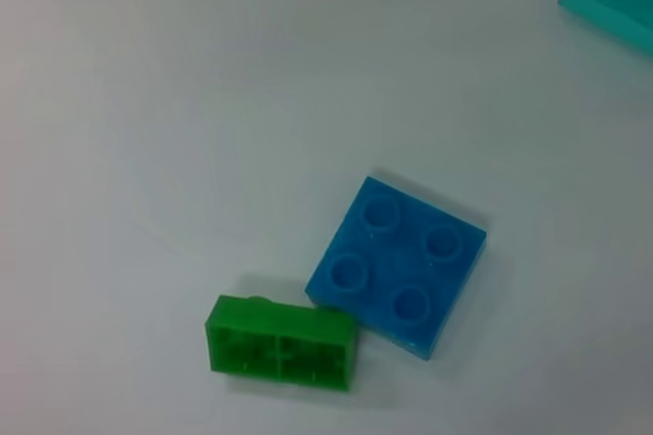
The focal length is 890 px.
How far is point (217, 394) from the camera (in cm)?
20.0
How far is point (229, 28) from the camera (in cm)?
22.8
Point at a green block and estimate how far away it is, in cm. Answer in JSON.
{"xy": [282, 344], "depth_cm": 19.2}
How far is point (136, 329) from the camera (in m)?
0.205
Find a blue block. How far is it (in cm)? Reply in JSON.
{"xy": [400, 266], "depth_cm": 19.6}
